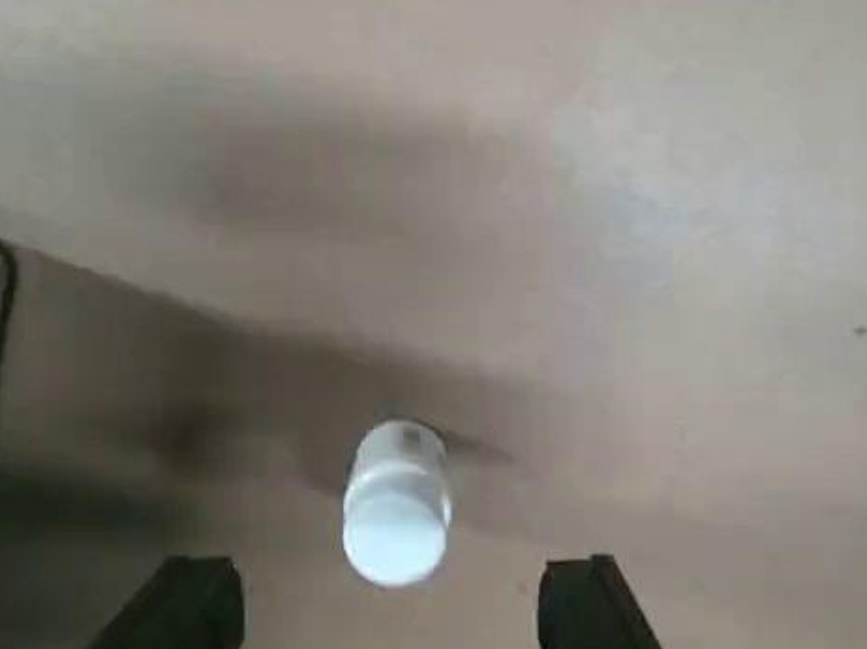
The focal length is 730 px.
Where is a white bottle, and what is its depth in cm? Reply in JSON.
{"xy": [398, 494], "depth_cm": 20.2}
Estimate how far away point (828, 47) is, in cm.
22.2
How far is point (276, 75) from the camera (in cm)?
23.0
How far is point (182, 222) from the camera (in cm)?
24.3
